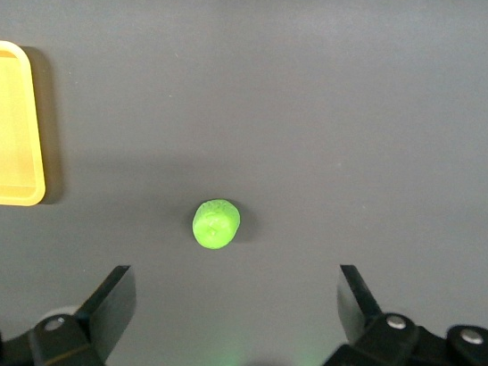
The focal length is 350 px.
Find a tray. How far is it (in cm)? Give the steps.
Position in the image: (4, 197)
Edges: (5, 41), (5, 204)
Size in the image = 204 - 41 = 163 px
Real size ~ 26.9 cm
Distance from the camera = focal length * real size / size in the image = 350 * 26.9 / 163 = 57.8 cm
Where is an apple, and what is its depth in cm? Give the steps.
Position in the image: (216, 224)
Edges: (203, 247), (227, 200)
Size in the image = sqrt((227 - 203)**2 + (247 - 200)**2) = 53 px
Real size ~ 8.4 cm
Distance from the camera = focal length * real size / size in the image = 350 * 8.4 / 53 = 55.5 cm
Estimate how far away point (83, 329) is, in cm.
11.2
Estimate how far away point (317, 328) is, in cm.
64.2
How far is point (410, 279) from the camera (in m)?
0.607
